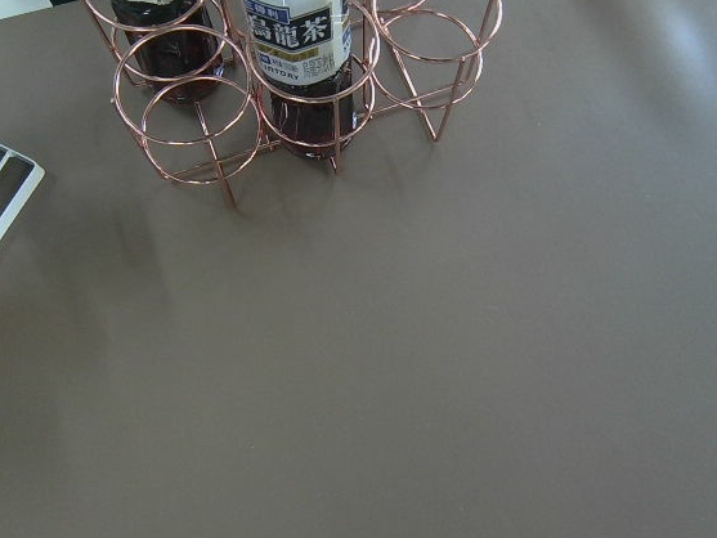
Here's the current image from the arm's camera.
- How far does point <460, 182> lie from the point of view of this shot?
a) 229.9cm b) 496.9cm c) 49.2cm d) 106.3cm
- c) 49.2cm
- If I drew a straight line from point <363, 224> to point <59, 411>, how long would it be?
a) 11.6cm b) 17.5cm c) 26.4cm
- c) 26.4cm
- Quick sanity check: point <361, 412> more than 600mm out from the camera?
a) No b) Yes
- a) No
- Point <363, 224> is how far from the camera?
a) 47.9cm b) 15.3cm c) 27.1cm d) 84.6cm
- a) 47.9cm
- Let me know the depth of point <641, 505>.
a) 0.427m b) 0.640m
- a) 0.427m
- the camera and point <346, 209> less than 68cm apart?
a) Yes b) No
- a) Yes
